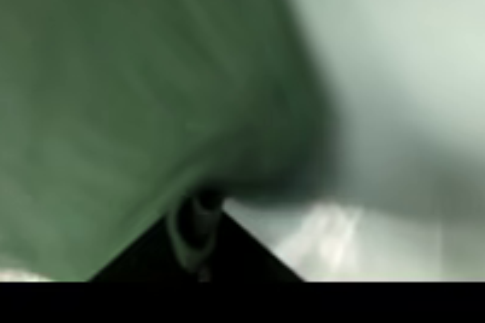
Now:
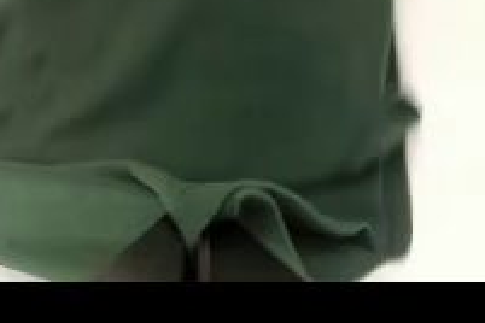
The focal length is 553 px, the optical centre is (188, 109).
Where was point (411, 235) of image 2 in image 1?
out of view
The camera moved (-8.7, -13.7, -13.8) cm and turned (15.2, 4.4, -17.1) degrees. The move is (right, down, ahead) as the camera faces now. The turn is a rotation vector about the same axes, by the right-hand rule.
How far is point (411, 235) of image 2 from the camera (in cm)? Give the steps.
Match in image 1: out of view, so can't triangulate
Depth by eye ~ 23.7 cm
